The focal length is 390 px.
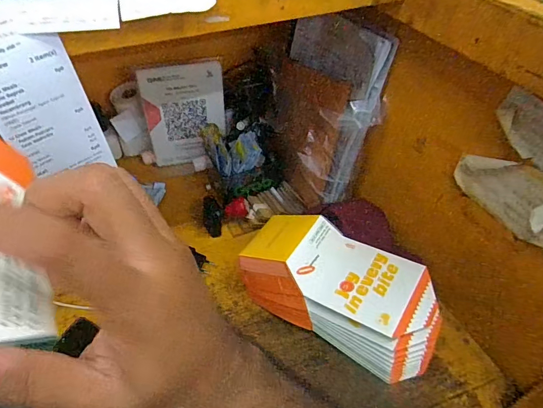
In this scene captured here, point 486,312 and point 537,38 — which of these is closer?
point 537,38

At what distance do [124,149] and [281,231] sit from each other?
424mm

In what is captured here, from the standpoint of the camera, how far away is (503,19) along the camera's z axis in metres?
0.350

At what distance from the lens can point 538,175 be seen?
1.299ft

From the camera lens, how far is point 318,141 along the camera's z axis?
609 mm

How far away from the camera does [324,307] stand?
1.553 feet

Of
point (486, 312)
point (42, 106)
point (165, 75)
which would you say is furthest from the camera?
point (165, 75)

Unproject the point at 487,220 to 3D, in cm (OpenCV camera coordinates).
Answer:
(24.6, 1.9, 47.2)

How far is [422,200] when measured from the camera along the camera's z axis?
55.6 cm

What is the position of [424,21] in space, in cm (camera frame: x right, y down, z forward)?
(15.7, -18.9, 42.2)

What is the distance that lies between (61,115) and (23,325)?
0.242 m

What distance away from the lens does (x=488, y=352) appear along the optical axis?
507 millimetres

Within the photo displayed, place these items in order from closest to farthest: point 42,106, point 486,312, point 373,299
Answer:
1. point 42,106
2. point 373,299
3. point 486,312

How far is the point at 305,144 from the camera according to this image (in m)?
0.622

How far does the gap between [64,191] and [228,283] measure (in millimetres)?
449

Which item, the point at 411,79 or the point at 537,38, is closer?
the point at 537,38

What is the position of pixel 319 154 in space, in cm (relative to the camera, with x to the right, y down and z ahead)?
(7.3, -7.6, 61.2)

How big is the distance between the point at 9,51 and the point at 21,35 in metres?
0.017

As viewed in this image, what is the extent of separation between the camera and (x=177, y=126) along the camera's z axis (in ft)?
2.337

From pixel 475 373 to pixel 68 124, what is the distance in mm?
542

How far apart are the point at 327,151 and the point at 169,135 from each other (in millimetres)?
303

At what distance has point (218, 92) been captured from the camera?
0.688m
